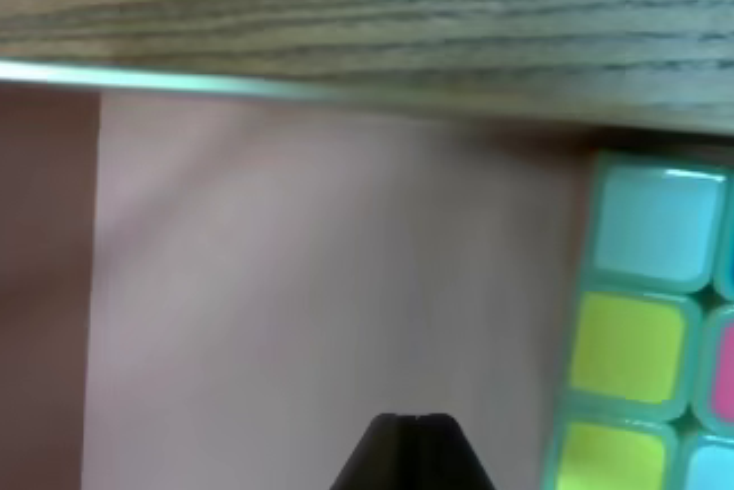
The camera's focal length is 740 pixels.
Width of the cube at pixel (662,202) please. 0.7 in
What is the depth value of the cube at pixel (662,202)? 4.2 in
